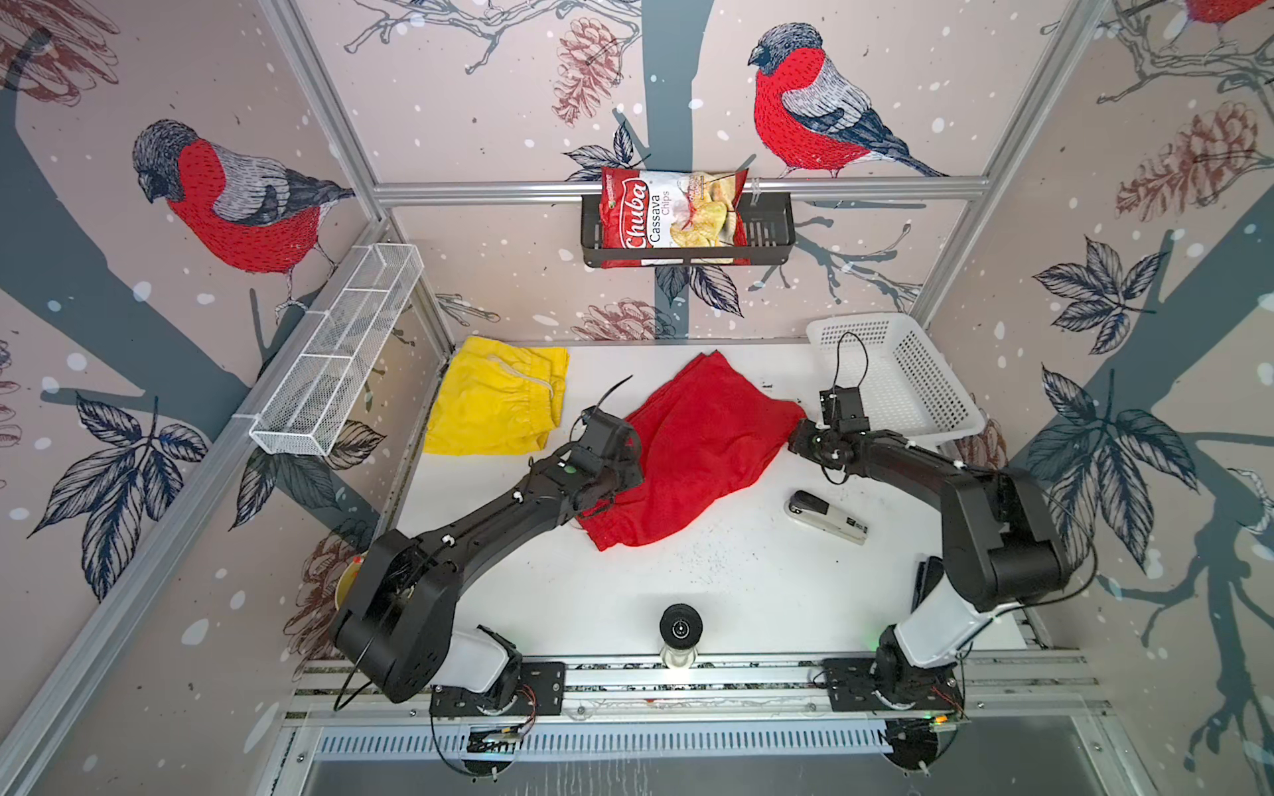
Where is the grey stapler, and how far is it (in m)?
(802, 506), 0.897 m
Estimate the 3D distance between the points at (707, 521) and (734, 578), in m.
0.114
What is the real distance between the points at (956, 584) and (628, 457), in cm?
46.4
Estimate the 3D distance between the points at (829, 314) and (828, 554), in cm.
62.1
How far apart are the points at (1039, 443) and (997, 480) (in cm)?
45.3
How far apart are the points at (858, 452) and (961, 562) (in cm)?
22.3
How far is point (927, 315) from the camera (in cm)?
120.5
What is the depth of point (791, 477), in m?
0.986
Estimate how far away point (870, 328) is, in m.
1.171
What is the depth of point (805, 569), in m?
0.867
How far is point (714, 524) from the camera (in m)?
0.921
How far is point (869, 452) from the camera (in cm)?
68.2
